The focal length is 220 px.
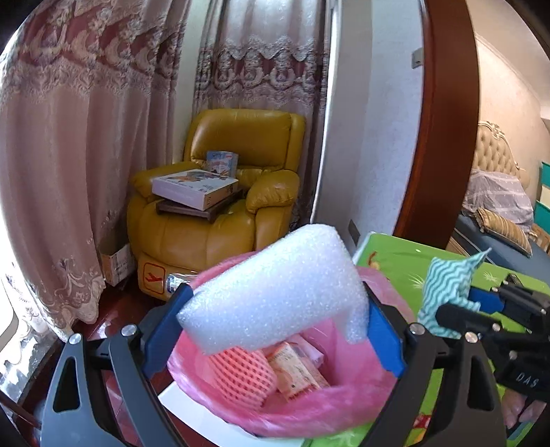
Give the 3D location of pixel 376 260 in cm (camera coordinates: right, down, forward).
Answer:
(19.4, 7.0, 37.8)

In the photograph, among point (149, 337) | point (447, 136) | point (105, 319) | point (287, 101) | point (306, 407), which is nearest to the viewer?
point (149, 337)

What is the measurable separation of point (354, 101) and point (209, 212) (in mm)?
1206

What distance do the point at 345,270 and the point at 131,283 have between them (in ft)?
4.577

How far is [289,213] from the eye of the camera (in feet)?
3.192

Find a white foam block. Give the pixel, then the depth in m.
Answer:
[274, 287], 0.095 m

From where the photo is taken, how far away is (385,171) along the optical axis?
0.934 meters

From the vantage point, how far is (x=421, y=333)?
0.063 meters

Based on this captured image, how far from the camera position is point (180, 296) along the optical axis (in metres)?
0.095

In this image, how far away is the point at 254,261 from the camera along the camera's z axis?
10.7cm

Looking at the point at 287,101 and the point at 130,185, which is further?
the point at 287,101

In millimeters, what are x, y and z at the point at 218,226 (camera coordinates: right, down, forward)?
(-242, 13, 904)

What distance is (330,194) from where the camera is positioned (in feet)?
5.143

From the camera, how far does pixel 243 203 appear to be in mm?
1075

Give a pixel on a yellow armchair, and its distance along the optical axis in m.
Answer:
(234, 223), 0.915 m

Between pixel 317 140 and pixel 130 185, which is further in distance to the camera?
pixel 317 140

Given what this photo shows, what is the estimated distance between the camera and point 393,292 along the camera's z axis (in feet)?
0.716

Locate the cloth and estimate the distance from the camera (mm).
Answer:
(445, 287), 112 mm

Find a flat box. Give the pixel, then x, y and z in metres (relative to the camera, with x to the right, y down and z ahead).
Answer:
(193, 188), at (-0.350, -0.153, 0.879)

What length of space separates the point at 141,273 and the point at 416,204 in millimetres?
1290

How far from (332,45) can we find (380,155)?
3.265ft

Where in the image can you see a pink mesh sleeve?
(242, 378)

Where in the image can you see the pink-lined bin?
[344, 410]
